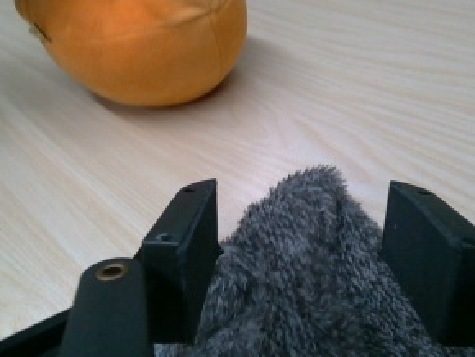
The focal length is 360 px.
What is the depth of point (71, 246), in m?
0.193
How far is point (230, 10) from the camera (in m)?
0.214
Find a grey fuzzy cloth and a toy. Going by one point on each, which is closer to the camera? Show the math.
Grey fuzzy cloth: pixel (308, 315), depth ≈ 12.6 cm
Toy: pixel (144, 40), depth ≈ 20.2 cm
Depths: 12.6 < 20.2
Answer: grey fuzzy cloth
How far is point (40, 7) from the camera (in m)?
0.213
